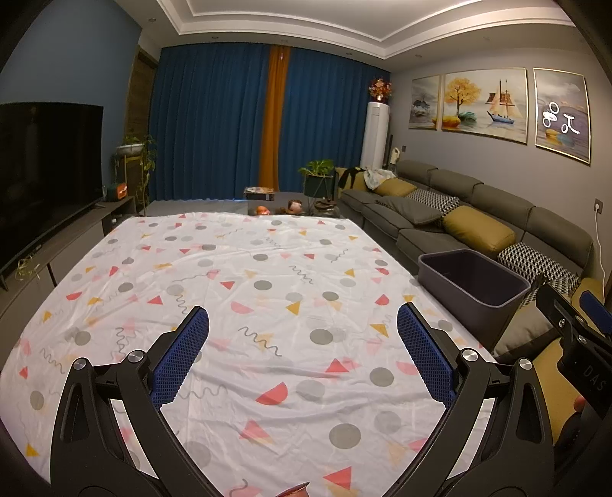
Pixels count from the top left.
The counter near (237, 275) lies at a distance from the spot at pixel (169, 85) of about 346cm.
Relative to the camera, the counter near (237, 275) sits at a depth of 41cm.
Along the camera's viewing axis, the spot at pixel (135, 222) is 58cm out.
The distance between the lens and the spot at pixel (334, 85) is 289cm.
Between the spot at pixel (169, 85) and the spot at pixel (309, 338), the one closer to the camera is the spot at pixel (309, 338).
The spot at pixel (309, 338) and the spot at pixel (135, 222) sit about 64cm from each other.
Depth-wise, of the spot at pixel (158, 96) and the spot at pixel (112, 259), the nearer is the spot at pixel (112, 259).
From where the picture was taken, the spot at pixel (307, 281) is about 42cm away.
